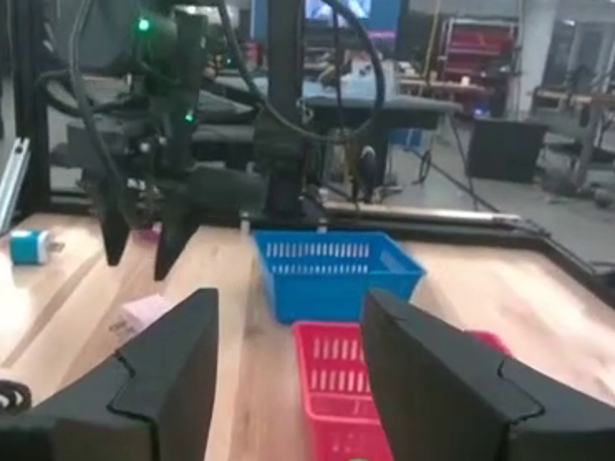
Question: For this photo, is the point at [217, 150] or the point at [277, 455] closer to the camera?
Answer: the point at [277, 455]

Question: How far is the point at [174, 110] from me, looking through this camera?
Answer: 393 mm

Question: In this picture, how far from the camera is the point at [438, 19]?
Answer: 3941 mm

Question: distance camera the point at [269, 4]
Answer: 652 mm

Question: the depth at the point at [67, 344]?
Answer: 439 mm

